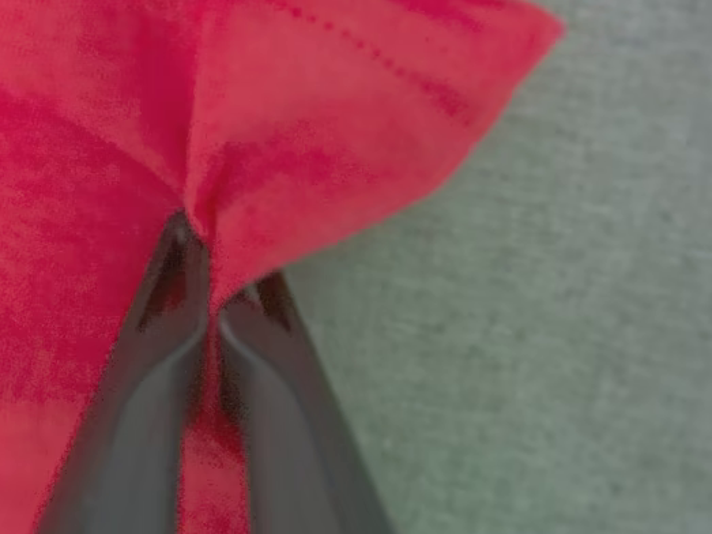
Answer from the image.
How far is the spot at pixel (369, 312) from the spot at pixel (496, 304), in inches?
0.8 in
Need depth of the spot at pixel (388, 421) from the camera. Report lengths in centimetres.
Maybe 11.0 cm.
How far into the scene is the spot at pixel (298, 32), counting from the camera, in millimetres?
Somewhere near 85 mm.
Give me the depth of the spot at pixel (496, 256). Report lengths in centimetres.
Maybe 10.7 cm.
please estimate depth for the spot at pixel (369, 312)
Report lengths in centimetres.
Depth: 10.5 cm.
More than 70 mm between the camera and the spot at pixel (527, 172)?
Yes.
